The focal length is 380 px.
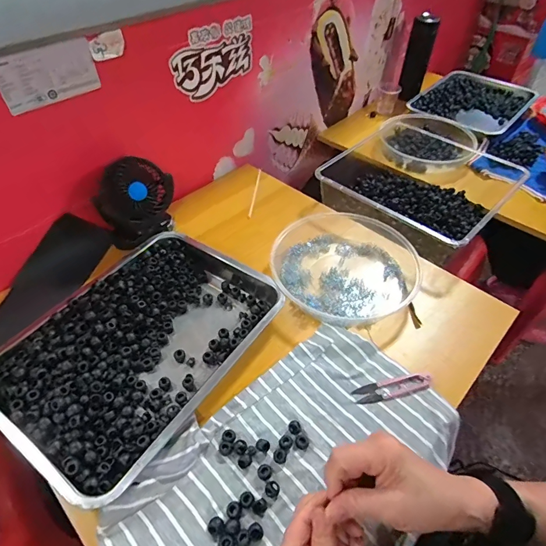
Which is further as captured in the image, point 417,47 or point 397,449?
point 417,47

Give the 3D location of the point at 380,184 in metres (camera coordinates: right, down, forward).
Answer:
(0.223, -0.183, 0.791)

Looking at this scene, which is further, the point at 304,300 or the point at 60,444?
the point at 304,300

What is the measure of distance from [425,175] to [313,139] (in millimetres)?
303

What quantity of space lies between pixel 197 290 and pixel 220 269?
5.1 centimetres

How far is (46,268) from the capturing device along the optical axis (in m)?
0.605

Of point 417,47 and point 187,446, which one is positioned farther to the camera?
point 417,47

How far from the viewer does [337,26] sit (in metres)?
0.854

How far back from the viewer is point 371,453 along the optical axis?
0.323m

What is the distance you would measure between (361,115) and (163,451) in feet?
3.293

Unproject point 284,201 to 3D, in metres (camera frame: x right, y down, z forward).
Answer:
(0.022, -0.141, 0.746)

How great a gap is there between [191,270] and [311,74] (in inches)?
21.99

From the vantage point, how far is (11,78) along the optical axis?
1.522 ft

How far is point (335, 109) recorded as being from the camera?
1.033 m

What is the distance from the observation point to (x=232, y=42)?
67.1cm

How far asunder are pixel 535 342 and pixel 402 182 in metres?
0.747

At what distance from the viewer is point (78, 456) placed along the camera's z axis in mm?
400

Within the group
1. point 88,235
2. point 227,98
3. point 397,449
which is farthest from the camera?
point 227,98

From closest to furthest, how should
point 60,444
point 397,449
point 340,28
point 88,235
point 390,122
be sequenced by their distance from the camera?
point 397,449 → point 60,444 → point 88,235 → point 340,28 → point 390,122

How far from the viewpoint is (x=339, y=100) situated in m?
1.029

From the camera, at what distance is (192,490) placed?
405 mm

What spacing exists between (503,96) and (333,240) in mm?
904

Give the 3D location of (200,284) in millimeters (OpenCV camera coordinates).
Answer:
(-113, 18, 596)
